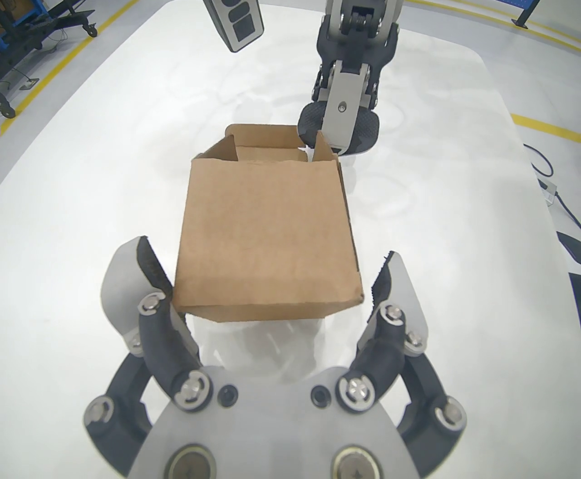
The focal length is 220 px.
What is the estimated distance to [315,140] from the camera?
6.25 inches

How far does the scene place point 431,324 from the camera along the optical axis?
0.541 feet

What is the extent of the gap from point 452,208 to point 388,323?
201 mm

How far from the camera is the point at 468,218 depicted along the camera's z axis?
207 mm

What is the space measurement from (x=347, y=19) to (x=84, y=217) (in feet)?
0.821

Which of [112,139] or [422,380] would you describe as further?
[112,139]

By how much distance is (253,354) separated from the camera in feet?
0.495

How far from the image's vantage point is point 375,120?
0.155 m

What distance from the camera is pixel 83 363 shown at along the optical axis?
14.3cm

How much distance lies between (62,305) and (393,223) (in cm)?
28.6

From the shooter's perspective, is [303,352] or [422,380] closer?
[422,380]

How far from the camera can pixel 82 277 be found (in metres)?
0.168

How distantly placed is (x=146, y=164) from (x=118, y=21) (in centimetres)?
263.6

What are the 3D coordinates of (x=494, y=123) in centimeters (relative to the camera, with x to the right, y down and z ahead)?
(29.7, -16.4, 27.2)

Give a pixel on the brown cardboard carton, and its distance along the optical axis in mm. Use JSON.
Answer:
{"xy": [268, 226], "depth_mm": 105}

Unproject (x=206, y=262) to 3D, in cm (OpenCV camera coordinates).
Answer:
(-3.2, 0.8, 9.6)

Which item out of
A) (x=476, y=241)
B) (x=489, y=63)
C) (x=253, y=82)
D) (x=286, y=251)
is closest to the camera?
(x=286, y=251)

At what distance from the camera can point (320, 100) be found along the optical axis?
0.166 m
